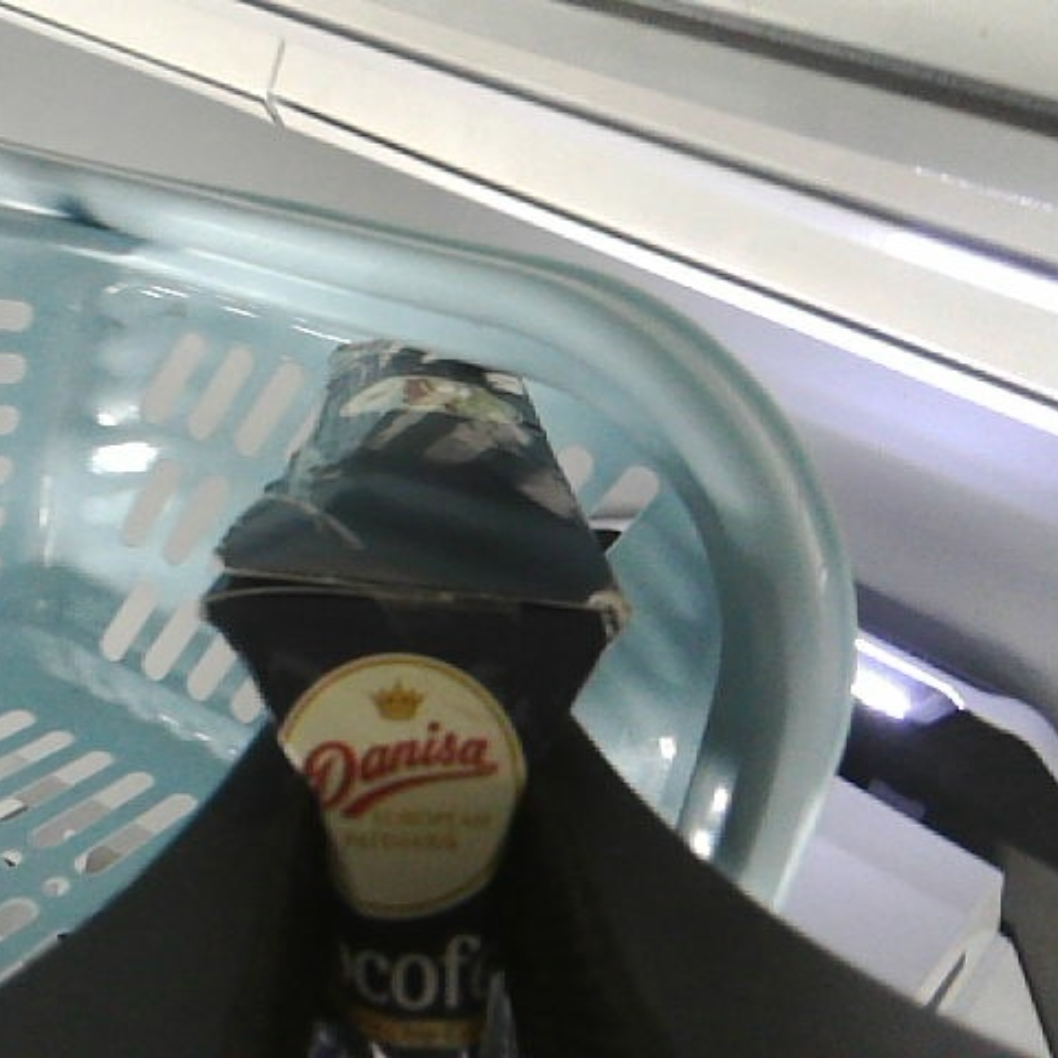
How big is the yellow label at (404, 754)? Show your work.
Physical size ≈ 2.3 cm
Endpoints: (367, 658), (462, 900)
Apparent size = √((462 − 367)² + (900 − 658)²) = 260 px
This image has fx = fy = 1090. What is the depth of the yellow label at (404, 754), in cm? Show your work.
Depth = focal length × physical size ÷ apparent size = 1090 × 2.3 ÷ 260 = 9.6 cm
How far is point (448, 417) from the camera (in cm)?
13.8
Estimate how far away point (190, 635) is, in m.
0.357
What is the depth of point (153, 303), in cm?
33.9
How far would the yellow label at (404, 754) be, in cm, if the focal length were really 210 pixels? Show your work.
Depth = focal length × physical size ÷ apparent size = 210 × 2.3 ÷ 260 = 1.9 cm
